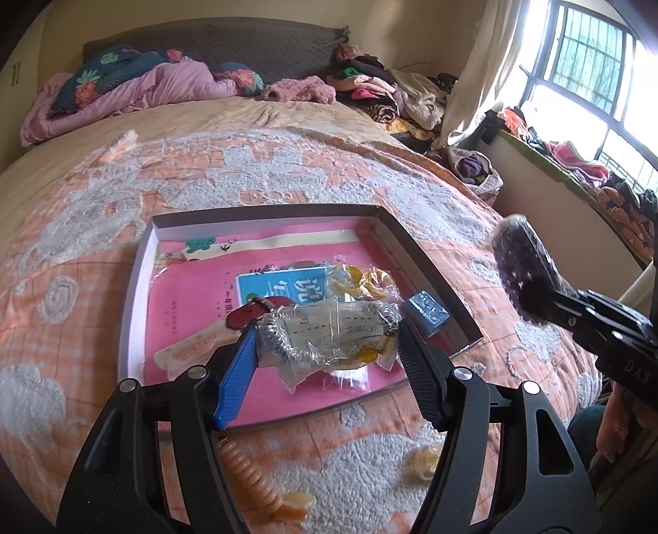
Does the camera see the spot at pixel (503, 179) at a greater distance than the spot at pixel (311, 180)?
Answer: yes
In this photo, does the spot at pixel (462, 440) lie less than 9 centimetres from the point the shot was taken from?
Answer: yes
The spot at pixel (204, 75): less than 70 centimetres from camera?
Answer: no
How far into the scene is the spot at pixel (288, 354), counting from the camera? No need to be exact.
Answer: around 10 centimetres
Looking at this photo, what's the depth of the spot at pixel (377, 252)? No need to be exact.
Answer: around 33 centimetres
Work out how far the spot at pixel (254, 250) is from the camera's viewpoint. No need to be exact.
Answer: around 28 centimetres
